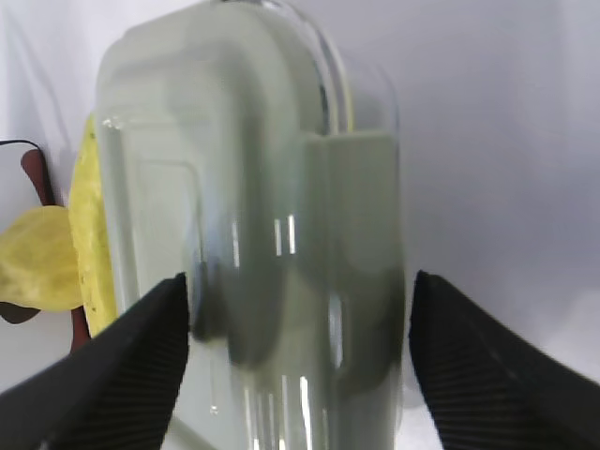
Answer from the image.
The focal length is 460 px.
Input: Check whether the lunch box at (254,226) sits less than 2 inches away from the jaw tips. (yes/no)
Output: yes
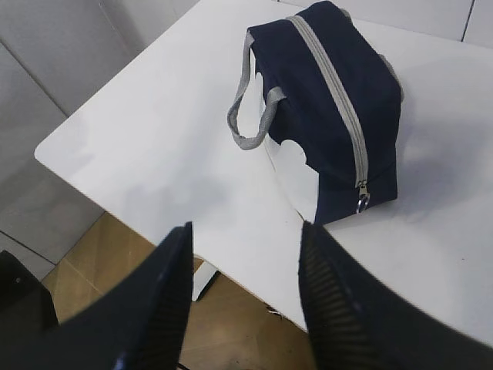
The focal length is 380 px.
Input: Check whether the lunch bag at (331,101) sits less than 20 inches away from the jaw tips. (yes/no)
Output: yes
